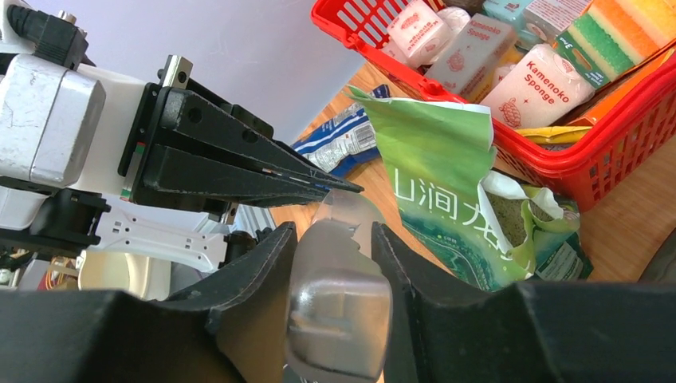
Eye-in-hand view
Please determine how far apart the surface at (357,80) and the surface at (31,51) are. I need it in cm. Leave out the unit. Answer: 70.3
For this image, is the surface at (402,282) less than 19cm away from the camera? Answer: Yep.
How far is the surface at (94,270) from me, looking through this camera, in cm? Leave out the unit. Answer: 86.9
